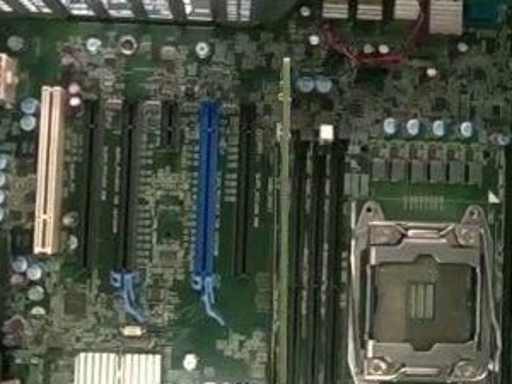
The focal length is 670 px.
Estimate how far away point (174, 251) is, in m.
0.354
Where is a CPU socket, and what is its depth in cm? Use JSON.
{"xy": [422, 318], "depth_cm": 35.3}
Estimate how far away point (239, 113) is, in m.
0.359
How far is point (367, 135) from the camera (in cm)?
36.0
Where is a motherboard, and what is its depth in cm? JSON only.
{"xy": [320, 203], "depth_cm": 35.6}
